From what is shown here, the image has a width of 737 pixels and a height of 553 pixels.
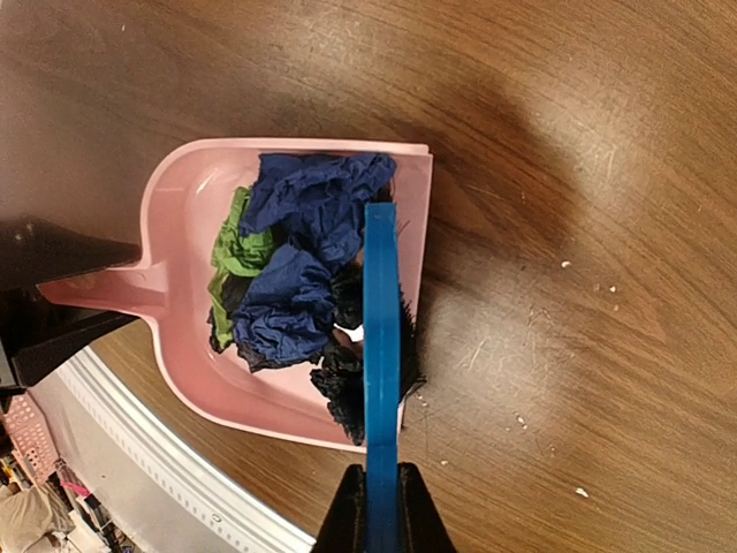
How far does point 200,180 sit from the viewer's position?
176 millimetres

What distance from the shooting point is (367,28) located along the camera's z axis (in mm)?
134

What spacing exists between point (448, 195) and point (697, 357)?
12.7cm

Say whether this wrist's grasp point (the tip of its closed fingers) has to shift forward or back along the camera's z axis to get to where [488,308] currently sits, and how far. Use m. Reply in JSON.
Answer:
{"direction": "forward", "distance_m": 0.060}

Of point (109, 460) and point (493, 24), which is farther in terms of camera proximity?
point (109, 460)

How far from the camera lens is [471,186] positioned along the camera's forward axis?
0.14 metres

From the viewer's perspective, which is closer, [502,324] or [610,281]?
[610,281]

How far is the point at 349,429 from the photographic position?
153 millimetres

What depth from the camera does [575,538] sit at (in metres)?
0.17

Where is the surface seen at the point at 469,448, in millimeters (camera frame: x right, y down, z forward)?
(47, 86, 177)

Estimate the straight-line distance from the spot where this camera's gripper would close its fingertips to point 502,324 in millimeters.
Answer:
85

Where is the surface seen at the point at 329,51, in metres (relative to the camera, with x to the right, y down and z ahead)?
(-0.018, -0.092, 0.143)

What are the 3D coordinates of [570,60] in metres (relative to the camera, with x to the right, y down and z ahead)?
(0.069, -0.075, 0.111)

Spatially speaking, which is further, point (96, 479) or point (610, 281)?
point (96, 479)

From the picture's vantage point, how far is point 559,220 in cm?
13.2

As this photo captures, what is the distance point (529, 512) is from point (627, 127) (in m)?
0.19

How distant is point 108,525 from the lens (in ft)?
1.95

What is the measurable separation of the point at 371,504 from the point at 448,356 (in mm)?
98

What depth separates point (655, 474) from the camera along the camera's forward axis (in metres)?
0.14

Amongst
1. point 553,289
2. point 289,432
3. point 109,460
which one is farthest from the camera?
point 109,460

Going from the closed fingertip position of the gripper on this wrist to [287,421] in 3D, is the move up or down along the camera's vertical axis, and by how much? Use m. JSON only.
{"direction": "down", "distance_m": 0.021}

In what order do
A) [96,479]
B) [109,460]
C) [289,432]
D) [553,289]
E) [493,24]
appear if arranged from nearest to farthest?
[493,24]
[553,289]
[289,432]
[109,460]
[96,479]

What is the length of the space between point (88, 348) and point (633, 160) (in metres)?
0.44

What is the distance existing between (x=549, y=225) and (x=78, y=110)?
12.49 inches

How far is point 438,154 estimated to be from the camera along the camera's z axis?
0.14 m

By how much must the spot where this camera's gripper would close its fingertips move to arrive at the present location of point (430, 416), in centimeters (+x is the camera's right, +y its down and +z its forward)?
(2.5, 1.4, 8.7)

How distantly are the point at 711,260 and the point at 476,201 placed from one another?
3.87 inches
